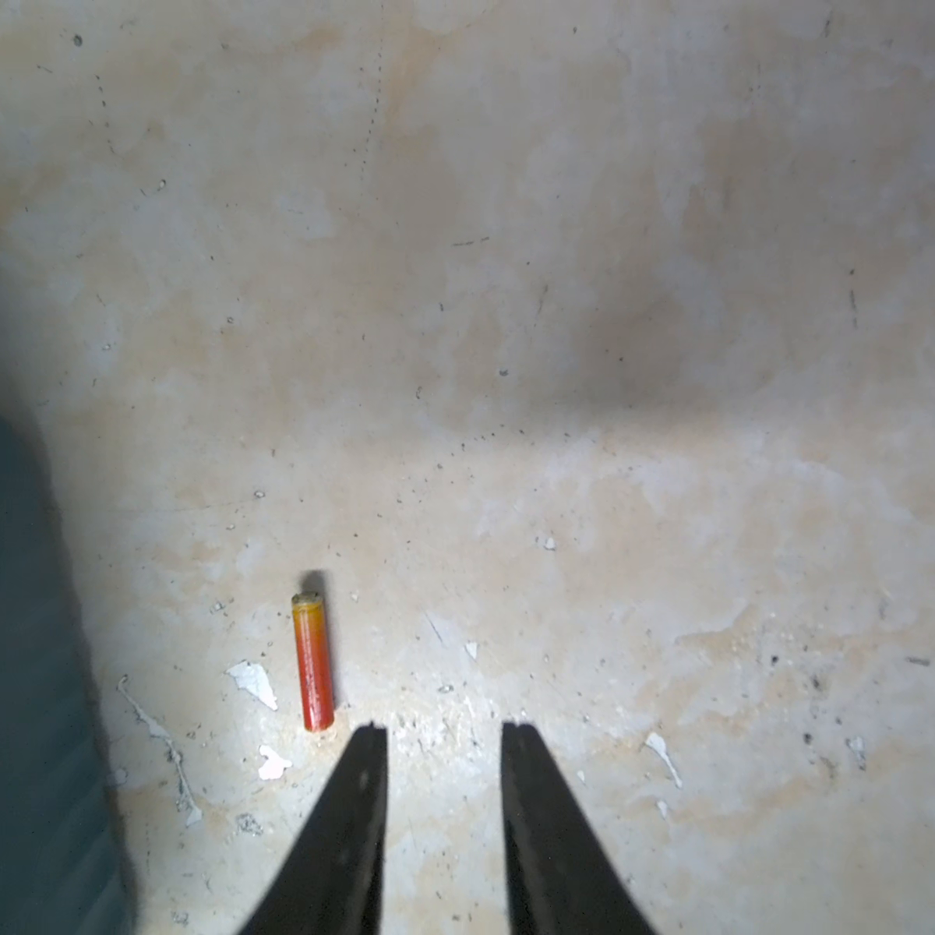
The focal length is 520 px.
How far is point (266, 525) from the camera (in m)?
0.18
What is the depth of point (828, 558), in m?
0.17
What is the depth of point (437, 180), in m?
0.17
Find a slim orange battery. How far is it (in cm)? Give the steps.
Position in the image: (308, 618)
Edge pixels: (306, 592), (320, 730)
Size in the image = sqrt((320 - 306)^2 + (730 - 592)^2) = 139 px
True size: about 4.4 cm
Depth = focal length * true size / size in the image = 520 * 4.4 / 139 = 16.5 cm
